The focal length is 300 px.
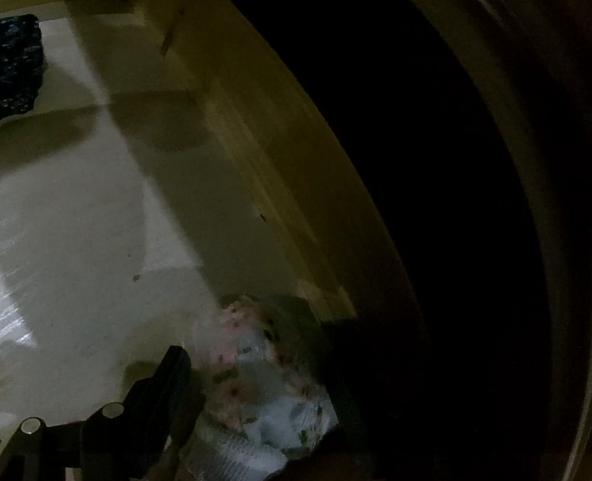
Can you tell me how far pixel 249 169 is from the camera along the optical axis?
0.17 m

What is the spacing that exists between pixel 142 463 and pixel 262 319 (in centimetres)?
7.0

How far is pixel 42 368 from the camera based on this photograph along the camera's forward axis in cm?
7.4

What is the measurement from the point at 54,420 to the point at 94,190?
10.4 centimetres

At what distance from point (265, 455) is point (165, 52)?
0.805 ft

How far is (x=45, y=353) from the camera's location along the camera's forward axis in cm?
7.7

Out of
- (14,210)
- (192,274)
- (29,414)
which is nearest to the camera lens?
(29,414)

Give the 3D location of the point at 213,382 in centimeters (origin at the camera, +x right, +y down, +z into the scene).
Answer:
(-3.0, 5.3, 9.9)

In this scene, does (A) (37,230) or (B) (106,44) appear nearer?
(A) (37,230)

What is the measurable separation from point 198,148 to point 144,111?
4.1 cm

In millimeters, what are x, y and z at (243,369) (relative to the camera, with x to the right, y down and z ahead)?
(-18, 46, 99)

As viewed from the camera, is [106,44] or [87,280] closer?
[87,280]

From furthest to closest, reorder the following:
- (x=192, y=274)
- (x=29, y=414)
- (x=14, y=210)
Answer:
(x=192, y=274) > (x=14, y=210) > (x=29, y=414)

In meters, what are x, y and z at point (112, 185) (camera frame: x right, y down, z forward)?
(-0.086, -0.029, 0.121)

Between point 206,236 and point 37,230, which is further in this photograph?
point 206,236

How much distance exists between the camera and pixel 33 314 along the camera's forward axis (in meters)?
0.08

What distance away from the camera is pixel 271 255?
178 mm

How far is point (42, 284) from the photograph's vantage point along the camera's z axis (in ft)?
0.28

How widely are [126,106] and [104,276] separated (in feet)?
0.33

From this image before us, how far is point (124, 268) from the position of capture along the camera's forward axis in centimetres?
11.4

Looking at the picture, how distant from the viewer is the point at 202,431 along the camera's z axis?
0.09 m

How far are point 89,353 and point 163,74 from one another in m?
0.18

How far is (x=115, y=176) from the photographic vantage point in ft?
0.41
